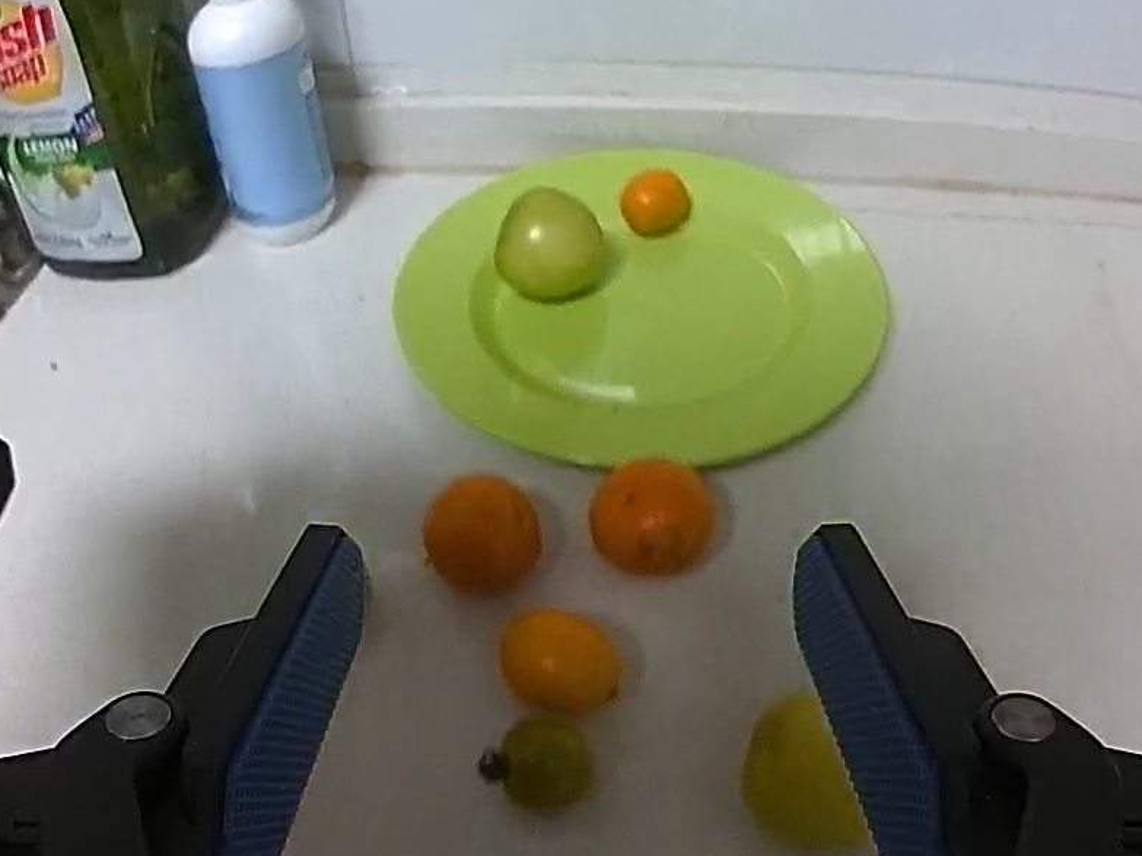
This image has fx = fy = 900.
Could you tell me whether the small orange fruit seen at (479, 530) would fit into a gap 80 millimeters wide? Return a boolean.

True

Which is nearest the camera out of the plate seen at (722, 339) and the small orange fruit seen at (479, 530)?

The small orange fruit.

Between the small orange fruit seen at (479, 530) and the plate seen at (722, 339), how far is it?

155 millimeters.

